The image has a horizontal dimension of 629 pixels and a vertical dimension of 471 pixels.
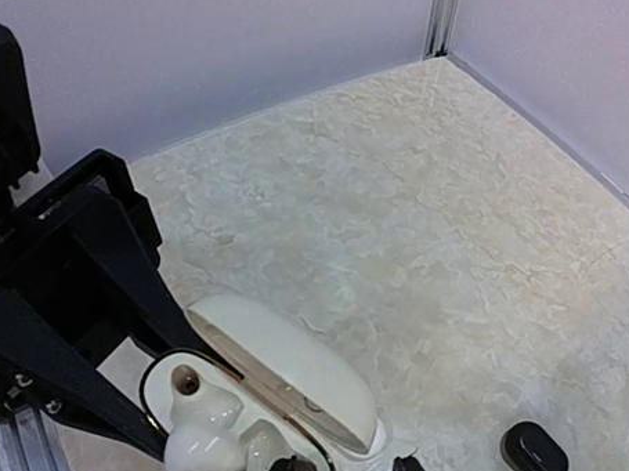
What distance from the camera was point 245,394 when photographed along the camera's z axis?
10.6 centimetres

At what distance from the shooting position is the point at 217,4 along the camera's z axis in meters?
0.54

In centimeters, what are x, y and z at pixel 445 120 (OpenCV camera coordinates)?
(18.3, -16.1, 63.0)

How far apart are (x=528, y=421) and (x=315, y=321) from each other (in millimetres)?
217

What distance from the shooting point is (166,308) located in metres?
0.13

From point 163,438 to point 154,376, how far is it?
1.9cm

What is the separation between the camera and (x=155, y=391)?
10.6cm

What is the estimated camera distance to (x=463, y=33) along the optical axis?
2.374ft

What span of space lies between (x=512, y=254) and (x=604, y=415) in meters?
0.20

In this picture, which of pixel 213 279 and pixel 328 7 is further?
pixel 328 7

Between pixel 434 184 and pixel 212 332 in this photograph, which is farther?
pixel 434 184

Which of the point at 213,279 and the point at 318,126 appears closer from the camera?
the point at 213,279

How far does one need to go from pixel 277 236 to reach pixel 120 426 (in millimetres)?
394

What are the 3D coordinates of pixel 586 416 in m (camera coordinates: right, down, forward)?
(0.255, 0.172, 0.371)

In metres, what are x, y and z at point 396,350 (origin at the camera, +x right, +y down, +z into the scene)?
(0.075, 0.106, 0.422)

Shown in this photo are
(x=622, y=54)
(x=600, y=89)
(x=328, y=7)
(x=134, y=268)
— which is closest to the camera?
(x=134, y=268)

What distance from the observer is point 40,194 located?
0.15 meters

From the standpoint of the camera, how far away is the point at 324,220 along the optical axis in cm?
51.7

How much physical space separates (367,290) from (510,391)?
17.1 centimetres

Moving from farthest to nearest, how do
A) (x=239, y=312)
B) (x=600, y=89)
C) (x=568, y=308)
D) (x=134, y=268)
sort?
(x=600, y=89), (x=568, y=308), (x=134, y=268), (x=239, y=312)

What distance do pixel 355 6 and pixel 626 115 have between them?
41.8 centimetres

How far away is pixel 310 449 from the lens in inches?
3.97

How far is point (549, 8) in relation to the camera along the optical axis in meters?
0.55
